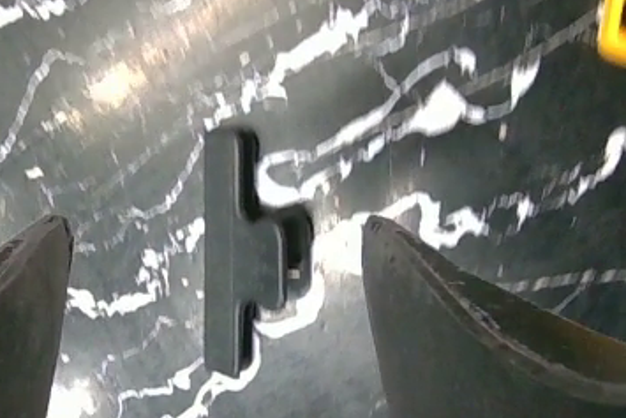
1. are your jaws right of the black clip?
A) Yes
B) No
B
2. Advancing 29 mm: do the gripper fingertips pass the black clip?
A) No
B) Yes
A
